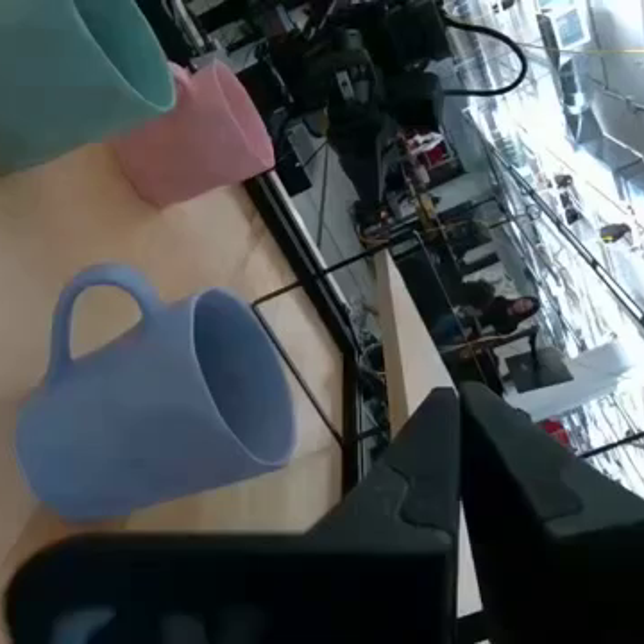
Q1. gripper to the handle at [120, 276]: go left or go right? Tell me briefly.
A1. The handle at [120, 276] lies to the gripper's left.

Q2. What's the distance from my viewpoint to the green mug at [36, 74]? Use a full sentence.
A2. The distance between the lens and the green mug at [36, 74] is 25.9 centimetres.

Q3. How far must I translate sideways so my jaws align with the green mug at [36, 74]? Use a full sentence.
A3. In the left-right direction, the green mug at [36, 74] is displaced from the claw by 16.7 centimetres to the left.

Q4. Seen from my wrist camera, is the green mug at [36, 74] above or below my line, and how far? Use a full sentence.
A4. In the gripper frame, the vertical correction needed to align with the green mug at [36, 74] is 6.9 centimetres up.

